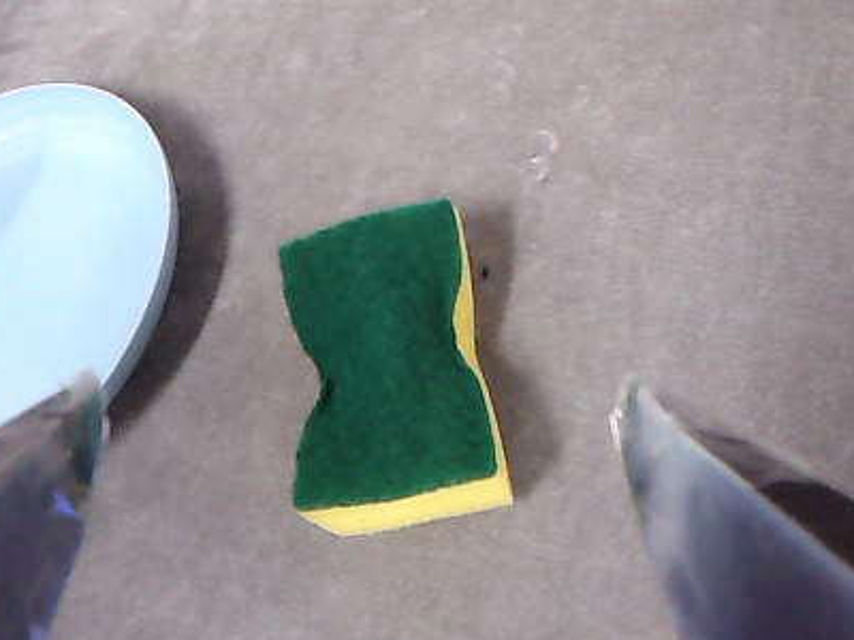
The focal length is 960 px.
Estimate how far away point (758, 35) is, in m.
0.348
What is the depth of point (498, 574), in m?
0.298
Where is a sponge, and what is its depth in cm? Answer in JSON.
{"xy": [402, 451], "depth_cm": 29.1}
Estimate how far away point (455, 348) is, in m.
0.311
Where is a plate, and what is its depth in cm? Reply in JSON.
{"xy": [28, 274], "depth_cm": 42.5}
